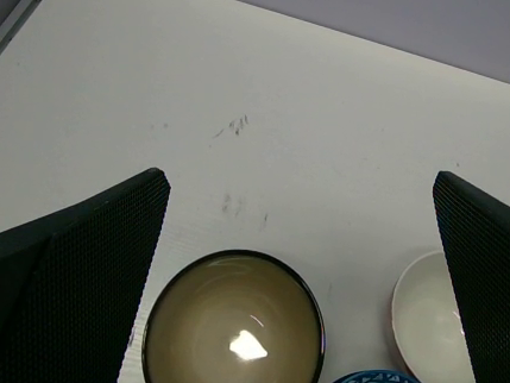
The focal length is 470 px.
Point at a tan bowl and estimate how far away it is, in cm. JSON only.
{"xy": [235, 326], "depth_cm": 36.3}
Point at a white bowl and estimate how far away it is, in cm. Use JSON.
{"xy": [428, 332], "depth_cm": 40.3}
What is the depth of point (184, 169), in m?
0.441
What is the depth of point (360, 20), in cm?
56.4
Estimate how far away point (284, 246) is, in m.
0.423
